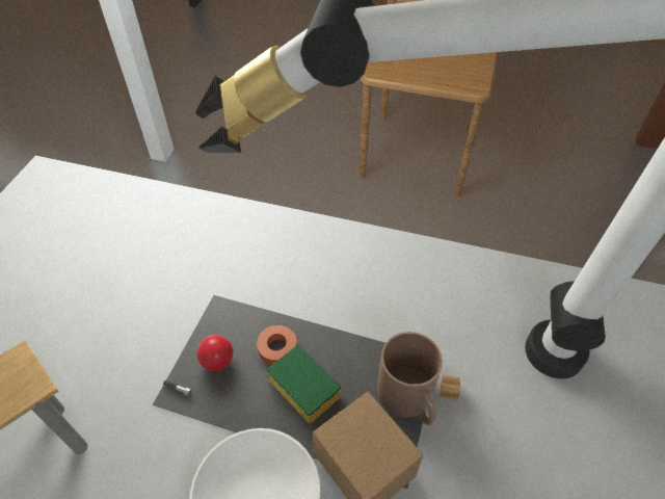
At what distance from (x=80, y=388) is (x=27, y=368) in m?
0.18

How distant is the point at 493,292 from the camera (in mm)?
1007

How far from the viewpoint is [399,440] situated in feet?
2.45

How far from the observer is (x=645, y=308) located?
985 mm

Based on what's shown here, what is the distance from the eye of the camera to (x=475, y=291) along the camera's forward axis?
1.01 m

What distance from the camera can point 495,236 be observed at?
204.6 cm

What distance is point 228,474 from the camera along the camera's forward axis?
2.613ft

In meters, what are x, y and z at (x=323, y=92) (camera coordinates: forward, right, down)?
(2.615, -0.041, -0.732)

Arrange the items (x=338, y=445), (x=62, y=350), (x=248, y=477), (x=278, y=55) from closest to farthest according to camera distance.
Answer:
1. (x=278, y=55)
2. (x=338, y=445)
3. (x=248, y=477)
4. (x=62, y=350)

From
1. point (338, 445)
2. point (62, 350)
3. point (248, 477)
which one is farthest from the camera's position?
point (62, 350)

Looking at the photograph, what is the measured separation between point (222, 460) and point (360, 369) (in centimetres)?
25.1

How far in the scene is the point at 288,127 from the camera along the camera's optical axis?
8.038 ft

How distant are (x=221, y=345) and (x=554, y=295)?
515 mm

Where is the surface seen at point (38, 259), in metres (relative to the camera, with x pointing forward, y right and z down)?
(1.058, -0.552, 0.019)

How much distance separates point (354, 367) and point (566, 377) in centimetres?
33.7

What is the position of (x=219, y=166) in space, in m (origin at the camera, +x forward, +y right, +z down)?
(2.289, -0.459, -0.336)

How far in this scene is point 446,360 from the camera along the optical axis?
3.022 feet

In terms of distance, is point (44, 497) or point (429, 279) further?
point (429, 279)

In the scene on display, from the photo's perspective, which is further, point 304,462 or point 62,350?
point 62,350

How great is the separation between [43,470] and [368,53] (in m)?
0.73

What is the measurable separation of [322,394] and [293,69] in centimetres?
47.6

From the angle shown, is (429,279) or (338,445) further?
(429,279)

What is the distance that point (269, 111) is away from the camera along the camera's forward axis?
2.121 ft
